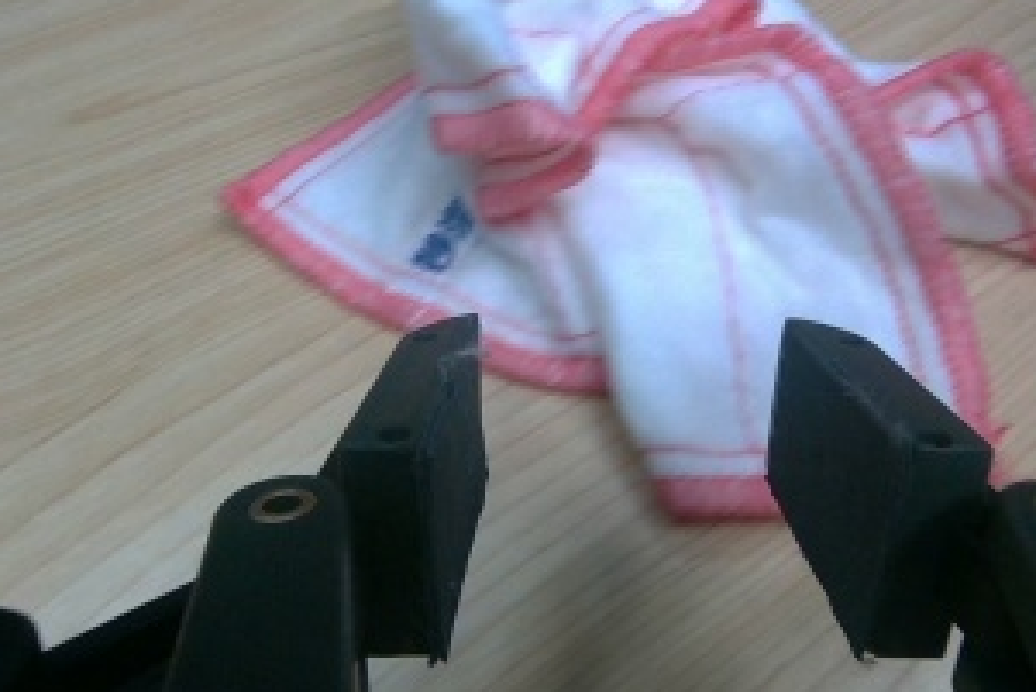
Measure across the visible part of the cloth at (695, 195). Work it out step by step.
Actual size ≈ 12.9 cm
Edge pixels: (408, 9), (985, 384)
Size in the image = √((985 − 408)² + (384 − 9)²) = 688 px
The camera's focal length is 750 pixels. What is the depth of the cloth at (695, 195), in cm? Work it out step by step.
Distance from the camera = focal length × actual size ÷ size in the image = 750 × 12.9 ÷ 688 = 14.1 cm
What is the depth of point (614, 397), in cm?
14.2
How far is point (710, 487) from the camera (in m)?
0.134
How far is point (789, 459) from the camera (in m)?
0.096
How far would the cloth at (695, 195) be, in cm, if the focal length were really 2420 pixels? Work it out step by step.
Distance from the camera = focal length × actual size ÷ size in the image = 2420 × 12.9 ÷ 688 = 45.4 cm
